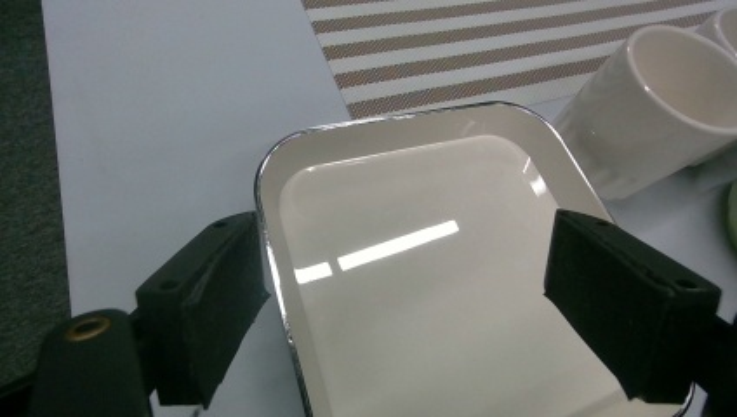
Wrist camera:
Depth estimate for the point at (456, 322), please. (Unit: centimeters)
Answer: 16.8 cm
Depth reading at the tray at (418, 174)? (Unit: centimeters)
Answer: 19.7 cm
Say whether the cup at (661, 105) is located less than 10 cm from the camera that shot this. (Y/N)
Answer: N
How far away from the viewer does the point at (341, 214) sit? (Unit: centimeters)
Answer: 17.9 cm
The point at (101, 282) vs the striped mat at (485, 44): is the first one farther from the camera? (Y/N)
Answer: N
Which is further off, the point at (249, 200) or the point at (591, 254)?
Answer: The point at (249, 200)
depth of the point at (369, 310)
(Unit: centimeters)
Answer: 16.3 cm
